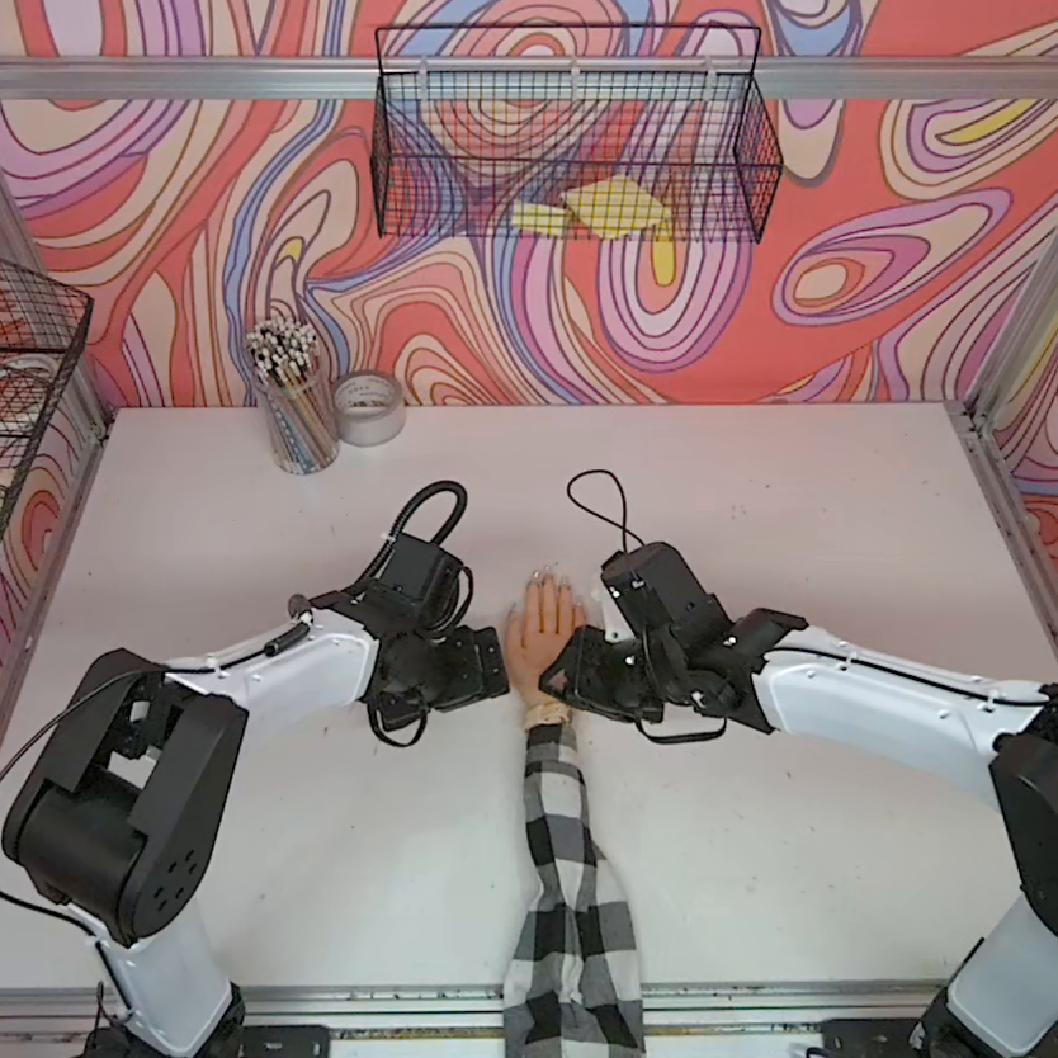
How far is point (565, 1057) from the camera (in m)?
0.702
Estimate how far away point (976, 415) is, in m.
1.264
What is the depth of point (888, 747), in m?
0.564
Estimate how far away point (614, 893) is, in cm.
82.6
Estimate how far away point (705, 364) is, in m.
1.222
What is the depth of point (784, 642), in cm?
64.4
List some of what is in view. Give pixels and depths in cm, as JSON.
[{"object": "cup of pencils", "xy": [300, 407], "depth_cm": 108.5}]
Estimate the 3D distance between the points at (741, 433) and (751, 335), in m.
0.126
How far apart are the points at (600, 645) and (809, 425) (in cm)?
58.4
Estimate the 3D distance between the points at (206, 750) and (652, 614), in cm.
36.1
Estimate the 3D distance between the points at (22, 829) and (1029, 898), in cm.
53.6
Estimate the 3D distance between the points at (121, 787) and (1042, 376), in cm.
113.7
